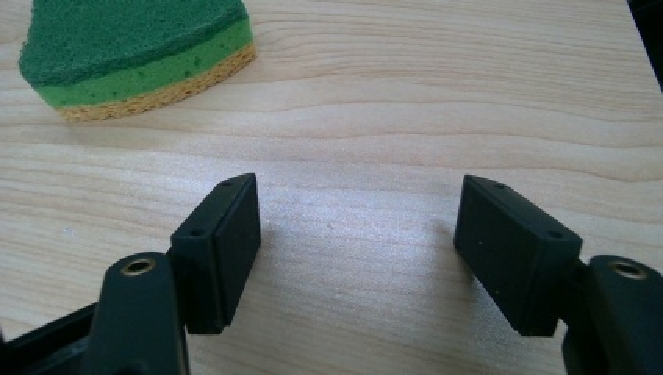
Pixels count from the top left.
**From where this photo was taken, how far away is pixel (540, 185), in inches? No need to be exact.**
Relative to the camera, pixel (540, 185) sits at a depth of 5 in.

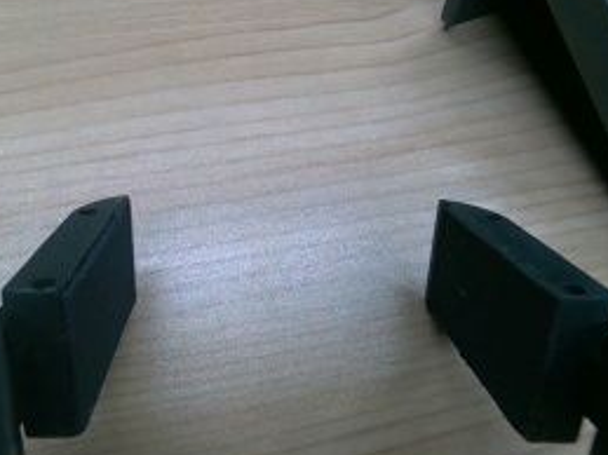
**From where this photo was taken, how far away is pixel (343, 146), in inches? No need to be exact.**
Relative to the camera, pixel (343, 146) sits at a depth of 5 in.

